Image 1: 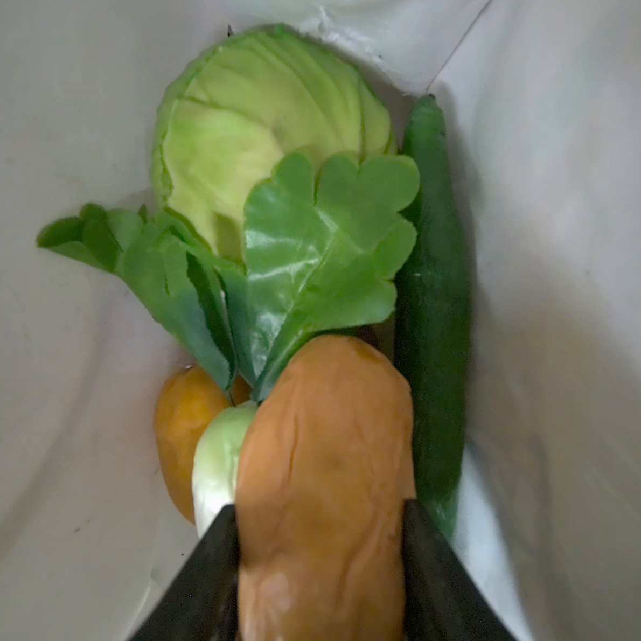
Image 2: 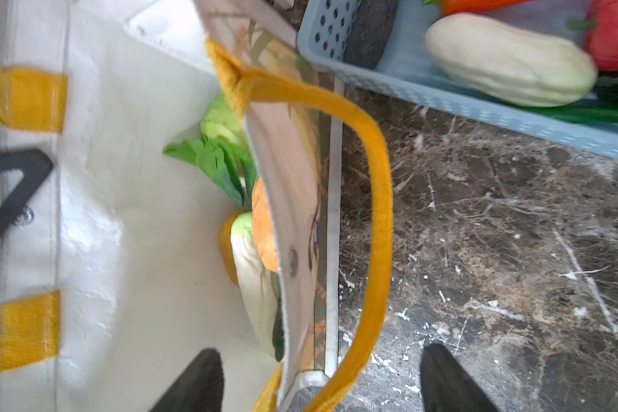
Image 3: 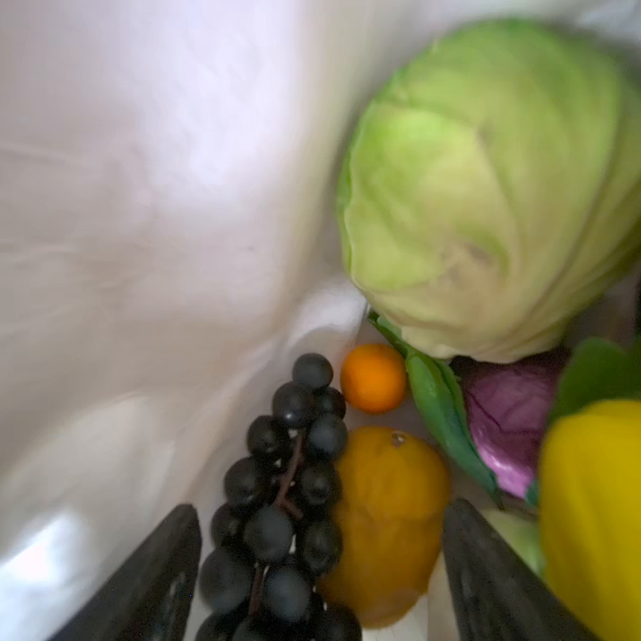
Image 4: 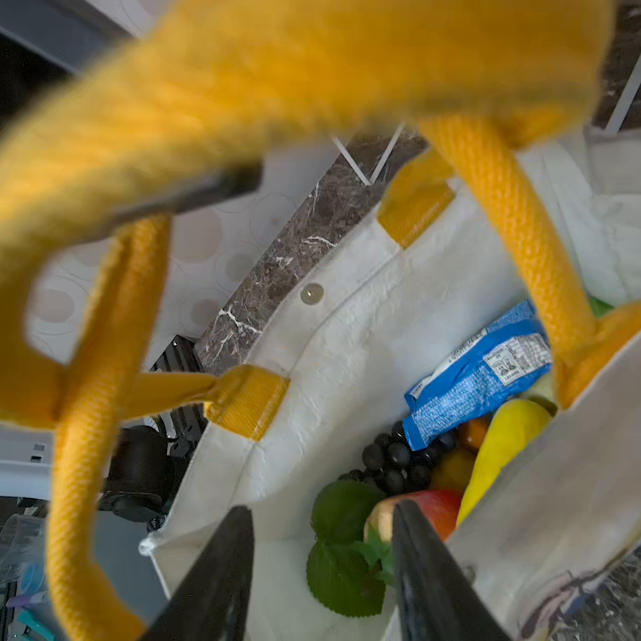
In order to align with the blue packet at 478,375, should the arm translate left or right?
Right for the blue packet at 478,375.
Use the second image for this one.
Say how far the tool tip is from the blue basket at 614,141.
The gap is 21.3 centimetres.
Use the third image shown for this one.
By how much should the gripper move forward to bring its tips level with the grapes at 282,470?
4.5 centimetres.
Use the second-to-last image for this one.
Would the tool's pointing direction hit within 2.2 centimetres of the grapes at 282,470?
nope
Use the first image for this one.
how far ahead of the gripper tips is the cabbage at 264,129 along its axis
5.4 centimetres along the approach axis.
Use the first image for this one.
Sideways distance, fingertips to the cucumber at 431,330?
Roughly 3.7 centimetres to the right.
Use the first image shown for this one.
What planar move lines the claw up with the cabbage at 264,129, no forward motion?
Go 1.5 centimetres to the left and 8.5 centimetres up.
